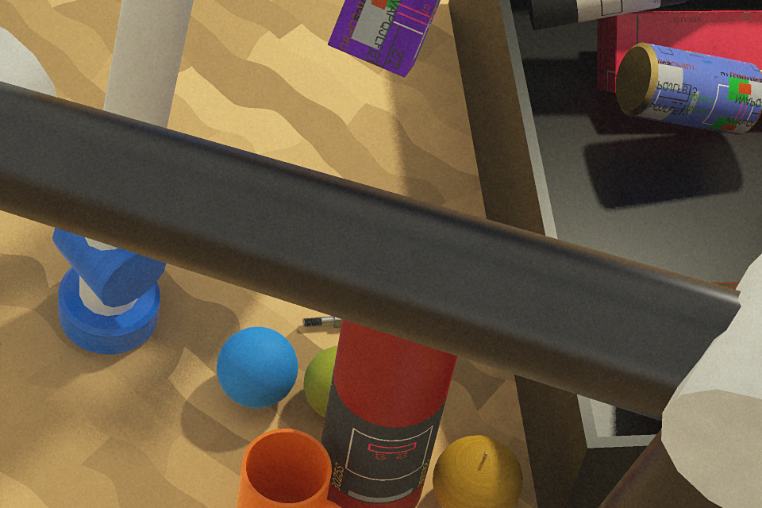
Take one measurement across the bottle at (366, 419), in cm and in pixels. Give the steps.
Physical size ≈ 8.6 cm
Edges: (326, 409), (436, 437)
Size in pixels = √((436 - 326)² + (437 - 409)²) = 114 px
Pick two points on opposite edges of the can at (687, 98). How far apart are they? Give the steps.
Physical size ≈ 6.5 cm
Edges: (683, 125), (696, 52)
Size in pixels = √((696 - 683)² + (125 - 52)²) = 74 px
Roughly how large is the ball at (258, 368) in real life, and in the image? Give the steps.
Physical size ≈ 6.5 cm
Edges: (228, 338), (285, 395)
Size in pixels = √((285 - 228)² + (395 - 338)²) = 81 px
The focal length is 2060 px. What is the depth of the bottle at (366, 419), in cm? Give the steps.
Distance from the camera = focal length × physical size / size in pixels = 2060 × 8.6 / 114 = 155.4 cm
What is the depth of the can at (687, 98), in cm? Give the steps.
Distance from the camera = focal length × physical size / size in pixels = 2060 × 6.5 / 74 = 180.9 cm
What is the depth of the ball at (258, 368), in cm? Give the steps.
Distance from the camera = focal length × physical size / size in pixels = 2060 × 6.5 / 81 = 165.3 cm
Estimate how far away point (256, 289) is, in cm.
108.7
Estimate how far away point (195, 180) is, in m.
1.084
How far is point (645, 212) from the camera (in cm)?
187.1
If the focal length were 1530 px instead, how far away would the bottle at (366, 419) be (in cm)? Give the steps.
Distance from the camera = focal length × physical size / size in pixels = 1530 × 8.6 / 114 = 115.4 cm
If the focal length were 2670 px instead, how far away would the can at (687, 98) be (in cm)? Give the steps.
Distance from the camera = focal length × physical size / size in pixels = 2670 × 6.5 / 74 = 234.5 cm
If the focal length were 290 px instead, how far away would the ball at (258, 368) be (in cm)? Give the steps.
Distance from the camera = focal length × physical size / size in pixels = 290 × 6.5 / 81 = 23.3 cm
